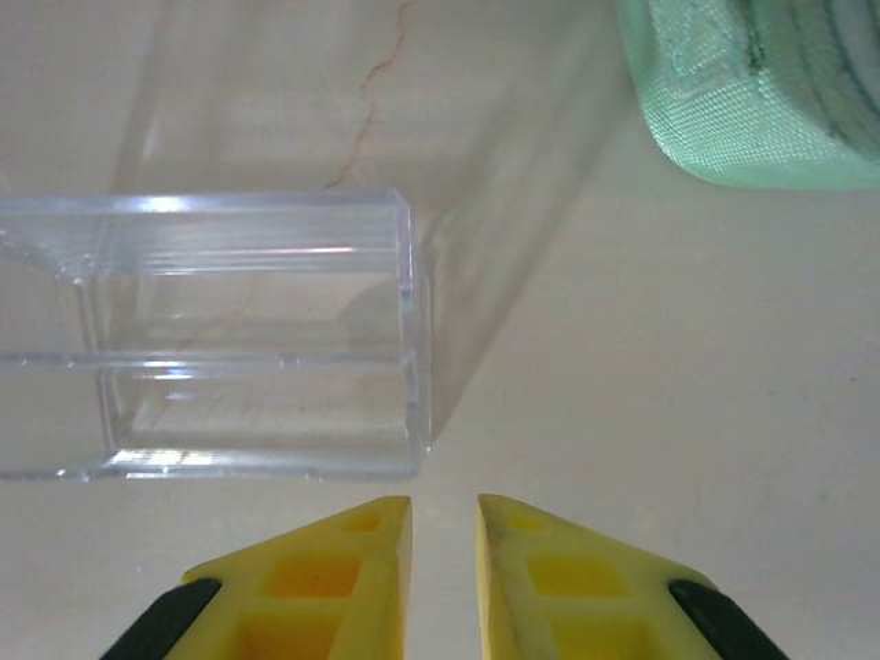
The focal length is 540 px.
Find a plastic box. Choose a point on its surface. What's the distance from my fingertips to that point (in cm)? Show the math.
Where the fingertips would meet: at (445, 523), depth ~ 9.4 cm
Plastic box: at (217, 336), depth ~ 16.5 cm
Ahead = object depth - fingertip depth = 16.5 - 9.4 = 7.1 cm
Right of the fingertips ~ -6.9 cm
Down from the fingertips ~ -3.2 cm
Straight-line distance = sqrt(ahead**2 + right**2 + down**2) = sqrt(7.1**2 + (-6.9)**2 + (-3.2)**2) = 10.4 cm
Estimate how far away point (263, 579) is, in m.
0.065
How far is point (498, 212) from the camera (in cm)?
15.5
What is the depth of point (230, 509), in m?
0.180
